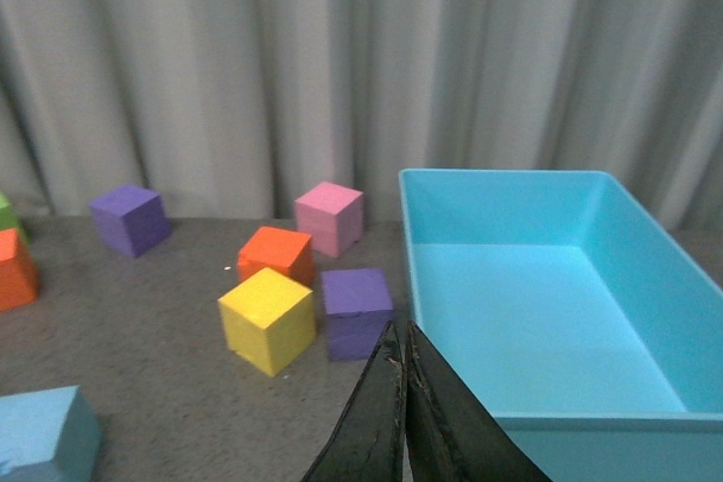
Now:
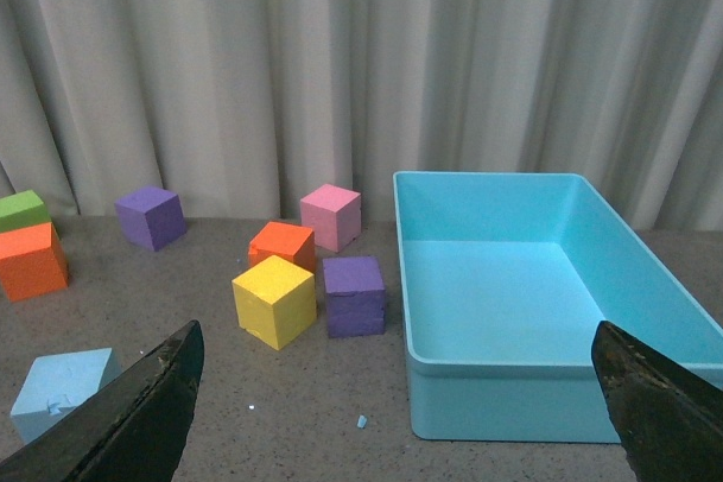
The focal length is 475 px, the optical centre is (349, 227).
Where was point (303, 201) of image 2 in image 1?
[299, 201]
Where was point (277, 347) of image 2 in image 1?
[271, 373]
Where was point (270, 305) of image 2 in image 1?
[262, 329]
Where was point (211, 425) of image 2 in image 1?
[195, 473]
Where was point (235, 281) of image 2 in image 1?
[223, 300]
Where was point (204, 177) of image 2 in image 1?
[190, 174]
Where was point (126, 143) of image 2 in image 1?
[101, 137]
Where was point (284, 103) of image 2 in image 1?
[277, 92]
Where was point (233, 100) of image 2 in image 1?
[219, 89]
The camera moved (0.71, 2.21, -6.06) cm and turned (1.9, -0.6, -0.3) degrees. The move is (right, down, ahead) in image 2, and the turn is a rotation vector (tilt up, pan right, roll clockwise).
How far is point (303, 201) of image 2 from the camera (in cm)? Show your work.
Match in image 1: (299, 201)
Lens distortion: small
Without the rotation = (299, 201) rotated by (-1.9, 0.6, 0.3) degrees = (304, 217)
Parallax in y = 217 - 201 = 16 px
Pixels from centre = 217 - 227 = -10 px
Depth = (focal length * move down - pixels from centre * move ahead) / parallax = (475 * 2.21 - (-10) * (-6.06)) / 16 = (1049.75 - 60.6) / 16 = 989.15 / 16 = 61.8 cm
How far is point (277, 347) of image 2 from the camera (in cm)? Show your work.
Match in image 1: (271, 373)
Lens distortion: small
Without the rotation = (271, 373) rotated by (-1.9, 0.6, 0.3) degrees = (274, 390)
Parallax in y = 390 - 347 = 43 px
Pixels from centre = 390 - 227 = 163 px
Depth = (focal length * move down - pixels from centre * move ahead) / parallax = (475 * 2.21 - 163 * (-6.06)) / 43 = (1049.75 - (-987.78)) / 43 = 2037.53 / 43 = 47.4 cm
